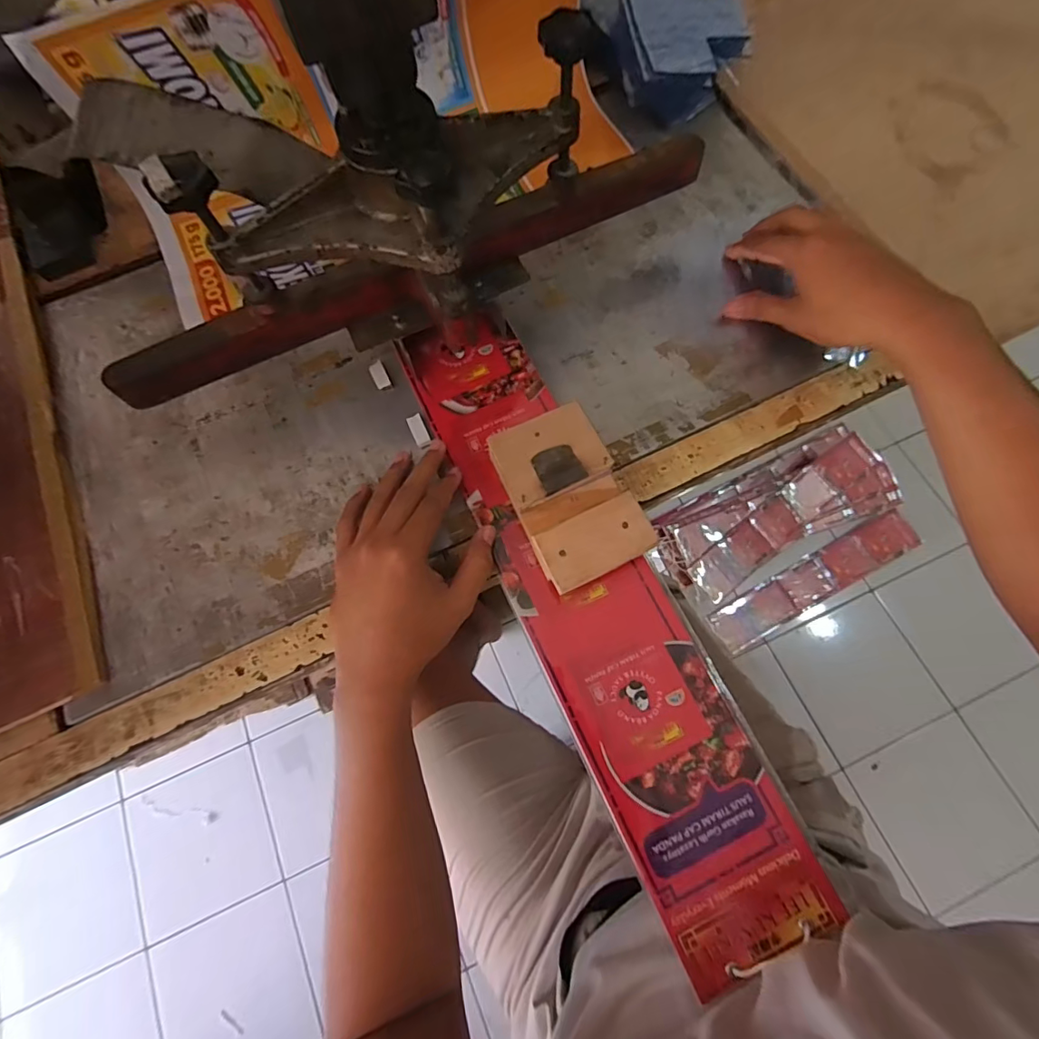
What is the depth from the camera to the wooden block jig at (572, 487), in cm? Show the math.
Edge pixels: (533, 419), (610, 573)
True size across the line of sight ~ 12.9 cm
Apparent size = sqrt((610 - 533)**2 + (573 - 419)**2) = 172 px
Focal length ~ 510 px
Depth = focal length * true size / apparent size = 510 * 12.9 / 172 = 38.2 cm
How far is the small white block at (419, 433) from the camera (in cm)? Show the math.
Edge pixels: (412, 415), (426, 447)
True size across the line of sight ~ 2.9 cm
Apparent size = sqrt((426 - 412)**2 + (447 - 415)**2) = 35 px
Depth = focal length * true size / apparent size = 510 * 2.9 / 35 = 42.3 cm
